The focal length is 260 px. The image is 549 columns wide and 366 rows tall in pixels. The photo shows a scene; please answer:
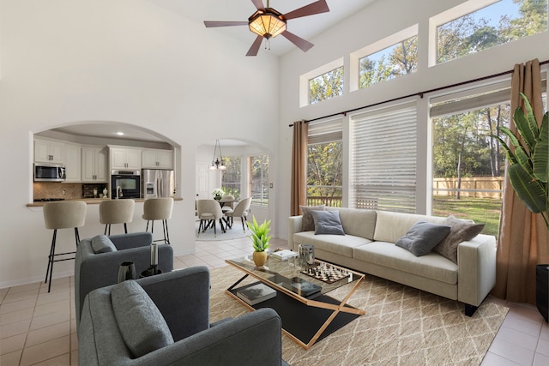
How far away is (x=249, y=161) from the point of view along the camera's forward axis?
30.6 feet

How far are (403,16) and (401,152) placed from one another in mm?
2095

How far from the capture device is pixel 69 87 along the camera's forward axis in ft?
12.3

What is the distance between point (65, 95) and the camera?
3.74m

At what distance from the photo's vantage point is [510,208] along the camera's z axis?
9.60ft

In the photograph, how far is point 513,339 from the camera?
2.25m

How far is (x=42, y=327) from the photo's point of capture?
2.43m

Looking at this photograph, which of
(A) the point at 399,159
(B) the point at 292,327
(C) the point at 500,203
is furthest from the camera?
(A) the point at 399,159

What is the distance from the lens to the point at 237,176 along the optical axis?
964cm

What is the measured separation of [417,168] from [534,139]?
5.08ft

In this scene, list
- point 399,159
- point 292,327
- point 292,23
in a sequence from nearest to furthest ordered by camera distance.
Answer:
point 292,327 < point 399,159 < point 292,23

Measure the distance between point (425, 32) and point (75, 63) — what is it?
5119mm

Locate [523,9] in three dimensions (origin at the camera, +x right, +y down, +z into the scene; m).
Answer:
(3.02, -2.10, 3.18)

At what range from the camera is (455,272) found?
2637 millimetres

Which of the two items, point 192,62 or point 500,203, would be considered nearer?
point 500,203

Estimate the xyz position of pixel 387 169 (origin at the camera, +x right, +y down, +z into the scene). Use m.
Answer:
(1.89, -0.23, 4.39)

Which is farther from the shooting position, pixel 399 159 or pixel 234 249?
pixel 234 249

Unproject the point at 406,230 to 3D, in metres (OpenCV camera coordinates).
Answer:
(1.80, 0.65, 3.58)

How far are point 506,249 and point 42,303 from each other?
5249mm

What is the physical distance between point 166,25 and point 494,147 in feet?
17.7

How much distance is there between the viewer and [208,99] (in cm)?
511

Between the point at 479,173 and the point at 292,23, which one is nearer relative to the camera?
the point at 479,173

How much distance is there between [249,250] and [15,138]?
384 cm
